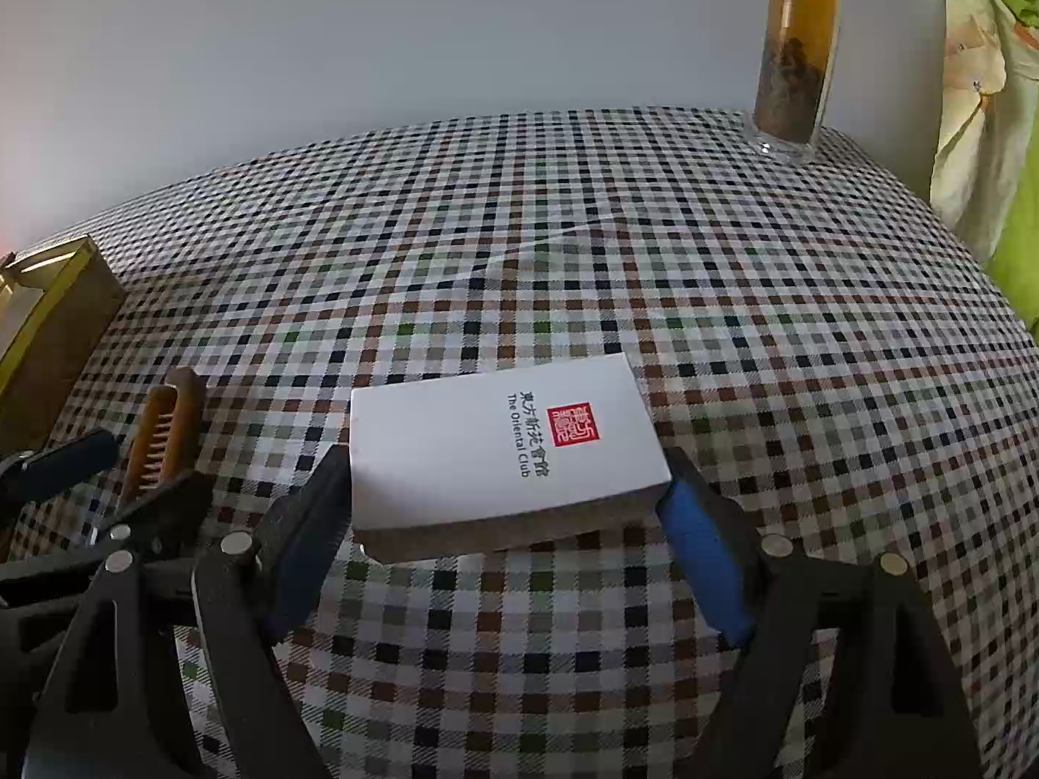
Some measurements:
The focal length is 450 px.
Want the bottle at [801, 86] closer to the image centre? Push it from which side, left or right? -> right
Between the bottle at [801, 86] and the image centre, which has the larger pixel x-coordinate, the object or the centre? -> the object
